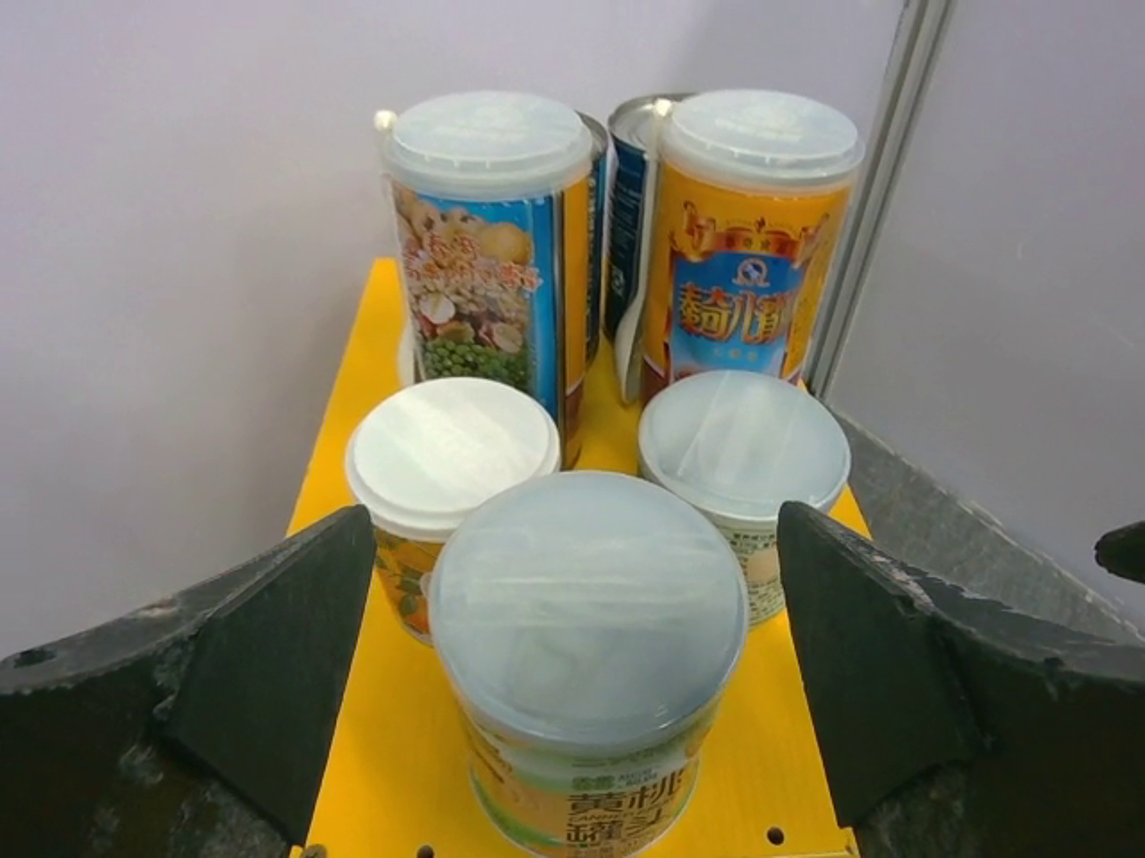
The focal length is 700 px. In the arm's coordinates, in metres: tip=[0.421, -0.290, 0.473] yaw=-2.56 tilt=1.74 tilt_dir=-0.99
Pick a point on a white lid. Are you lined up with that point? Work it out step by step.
White lid: pixel (591, 597)
Spot straight below the gripper: (572, 577)
Error right in the picture ≈ 0.004 m
Error up in the picture ≈ -0.005 m
Picture right, in the arm's axes = (cos(yaw), sin(yaw)) = (cos(-2.56), sin(-2.56)) = (-0.836, -0.549)
Picture up, in the arm's axes = (-sin(yaw), cos(yaw)) = (0.549, -0.836)
Move = error right × picture right + error up × picture up = 0.004 × (-0.836, -0.549) + (-0.005) × (0.549, -0.836) = (-0.006, 0.002) m
Target = tip + move = (0.421, -0.290) + (-0.006, 0.002) = (0.415, -0.288) m
Distance to move = √((-0.006)² + 0.002²) = 0.006 m
Lined up (within 0.02 m)? 0.006 < 0.02, so yes
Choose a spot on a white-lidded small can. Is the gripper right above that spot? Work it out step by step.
White-lidded small can: pixel (737, 442)
Spot straight below the gripper: (572, 577)
Error right in the picture ≈ 0.052 m
Error up in the picture ≈ 0.064 m
Picture right, in the arm's axes = (cos(yaw), sin(yaw)) = (cos(-2.56), sin(-2.56)) = (-0.836, -0.549)
Picture up, in the arm's axes = (-sin(yaw), cos(yaw)) = (0.549, -0.836)
Move = error right × picture right + error up × picture up = 0.052 × (-0.836, -0.549) + 0.064 × (0.549, -0.836) = (-0.008, -0.082) m
Target = tip + move = (0.421, -0.290) + (-0.008, -0.082) = (0.413, -0.372) m
Distance to move = √((-0.008)² + (-0.082)²) = 0.082 m
Lined up (within 0.02 m)? 0.082 ≥ 0.02, so no
